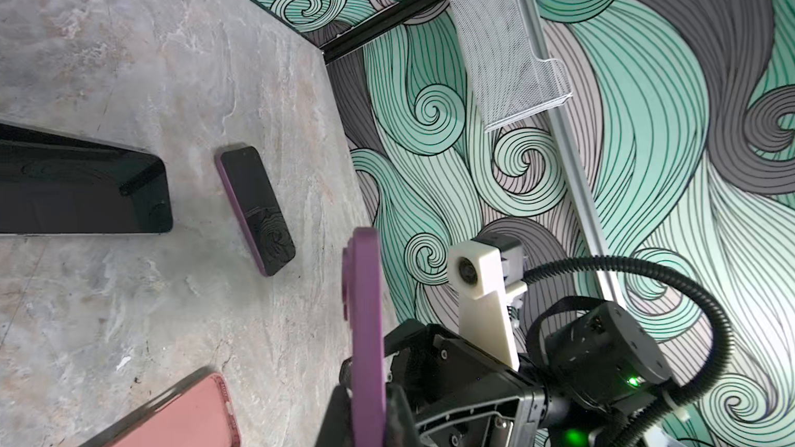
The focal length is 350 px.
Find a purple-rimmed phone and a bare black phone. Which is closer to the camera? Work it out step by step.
Purple-rimmed phone: pixel (256, 209), depth ≈ 42.3 cm
Bare black phone: pixel (38, 185), depth ≈ 23.5 cm
Comparison: 23.5 < 42.3
Answer: bare black phone
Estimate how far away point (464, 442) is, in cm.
20.6
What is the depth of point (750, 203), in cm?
57.9
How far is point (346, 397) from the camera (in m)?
0.087
